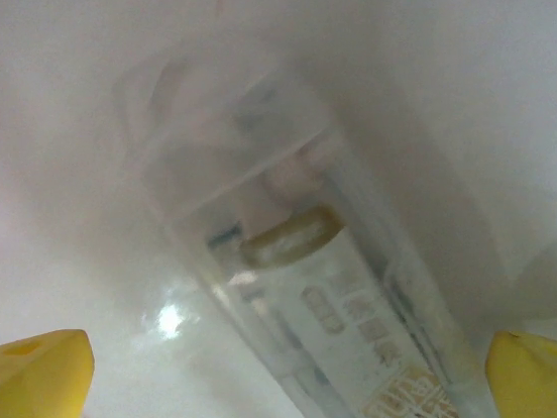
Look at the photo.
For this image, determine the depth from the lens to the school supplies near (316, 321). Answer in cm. around 8.5 cm
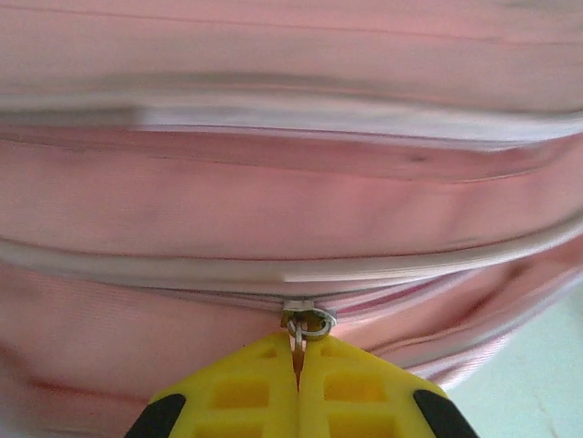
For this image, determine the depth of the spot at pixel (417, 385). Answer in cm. around 6.5 cm
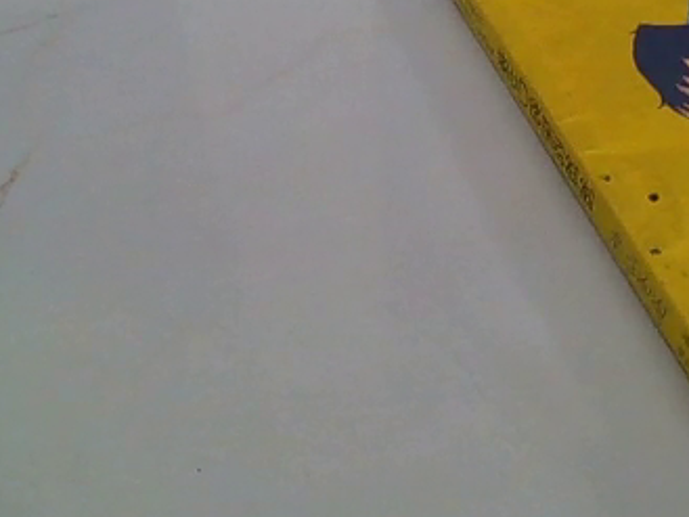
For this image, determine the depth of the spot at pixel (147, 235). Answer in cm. around 20.7 cm
